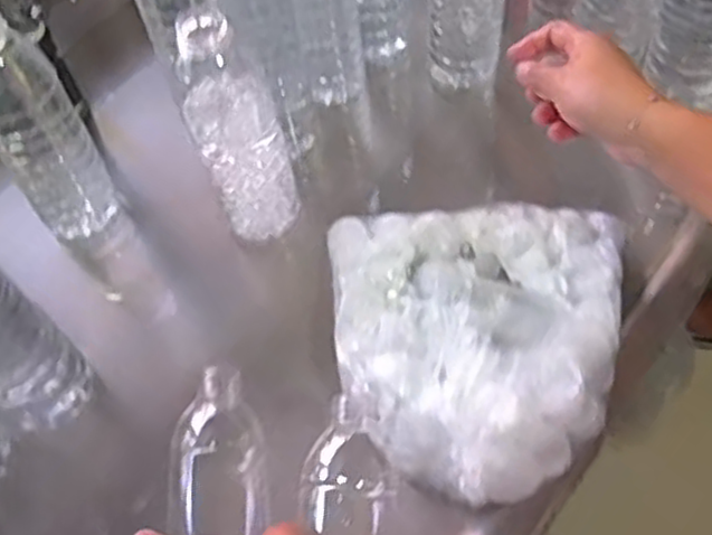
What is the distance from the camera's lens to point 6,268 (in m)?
0.757

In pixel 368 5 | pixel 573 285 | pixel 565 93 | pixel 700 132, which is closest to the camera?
pixel 700 132

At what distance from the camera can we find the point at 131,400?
2.616 feet

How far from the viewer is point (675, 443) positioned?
156.9 cm

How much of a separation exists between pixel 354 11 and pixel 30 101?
268mm

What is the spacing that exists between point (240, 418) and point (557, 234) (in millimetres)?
262

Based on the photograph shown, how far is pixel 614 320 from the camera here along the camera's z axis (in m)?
0.540

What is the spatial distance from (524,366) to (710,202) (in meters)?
0.152

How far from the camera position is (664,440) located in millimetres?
1579

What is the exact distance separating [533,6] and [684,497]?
1.201 meters

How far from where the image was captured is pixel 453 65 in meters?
0.673

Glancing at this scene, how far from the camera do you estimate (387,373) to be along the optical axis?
51.5 centimetres

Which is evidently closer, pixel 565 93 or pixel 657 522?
pixel 565 93

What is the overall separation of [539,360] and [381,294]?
123 millimetres

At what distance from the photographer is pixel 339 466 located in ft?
1.592

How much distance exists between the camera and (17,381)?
1.770ft

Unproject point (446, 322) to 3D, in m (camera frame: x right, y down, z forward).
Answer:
(0.060, 0.037, 0.528)

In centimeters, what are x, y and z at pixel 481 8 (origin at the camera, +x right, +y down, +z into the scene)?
(9.9, -20.4, 63.0)

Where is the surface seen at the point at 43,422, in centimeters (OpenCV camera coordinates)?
(-22.1, 10.9, 57.6)

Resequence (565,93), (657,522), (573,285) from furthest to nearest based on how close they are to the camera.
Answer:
1. (657,522)
2. (573,285)
3. (565,93)

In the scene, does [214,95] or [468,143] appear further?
[468,143]

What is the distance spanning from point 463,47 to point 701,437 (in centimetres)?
119.4

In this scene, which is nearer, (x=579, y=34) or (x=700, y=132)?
(x=700, y=132)
